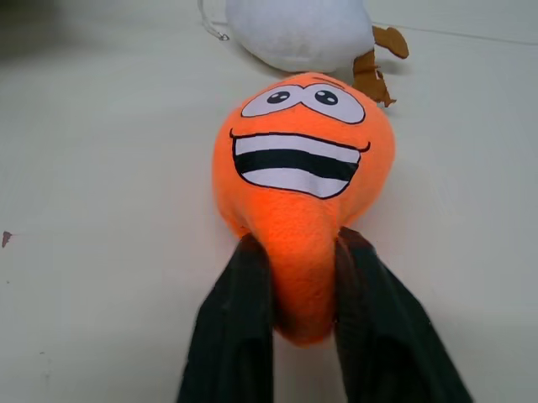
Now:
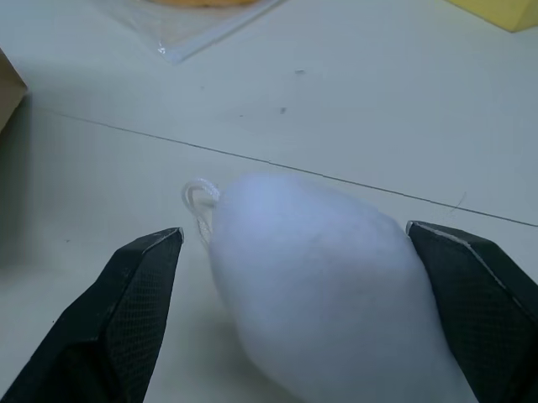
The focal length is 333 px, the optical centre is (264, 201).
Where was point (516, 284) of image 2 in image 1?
on the gripper
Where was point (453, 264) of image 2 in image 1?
on the gripper
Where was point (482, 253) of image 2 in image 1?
on the gripper
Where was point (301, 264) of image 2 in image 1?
out of view
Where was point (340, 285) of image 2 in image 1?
out of view
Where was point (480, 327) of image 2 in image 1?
on the gripper
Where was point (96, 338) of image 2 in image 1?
on the gripper
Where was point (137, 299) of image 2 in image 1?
on the gripper
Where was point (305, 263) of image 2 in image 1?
out of view
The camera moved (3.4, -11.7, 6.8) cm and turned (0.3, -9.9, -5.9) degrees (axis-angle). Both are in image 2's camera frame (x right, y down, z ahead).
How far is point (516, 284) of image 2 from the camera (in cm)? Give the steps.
Same point in image 1: it moves with the camera, so can't triangulate
Depth by eye ≈ 6.1 cm
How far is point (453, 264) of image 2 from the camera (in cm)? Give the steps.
Same point in image 1: it moves with the camera, so can't triangulate
Depth by eye ≈ 7.4 cm
